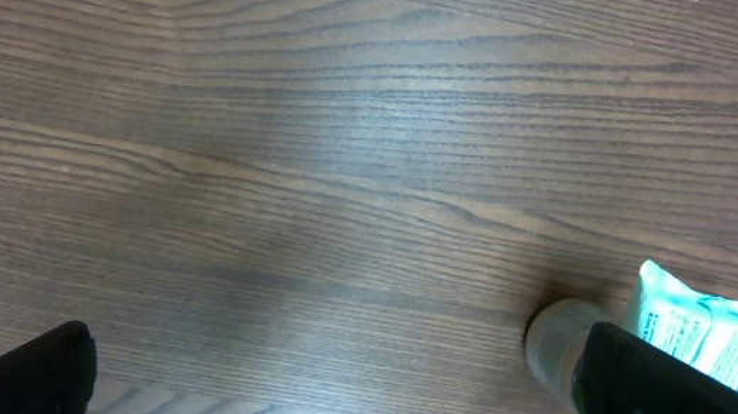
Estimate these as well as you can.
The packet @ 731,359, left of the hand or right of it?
Right.
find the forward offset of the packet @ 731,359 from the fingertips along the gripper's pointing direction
15.3 centimetres.
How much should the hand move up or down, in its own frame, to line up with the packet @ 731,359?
Down by 16.6 centimetres.
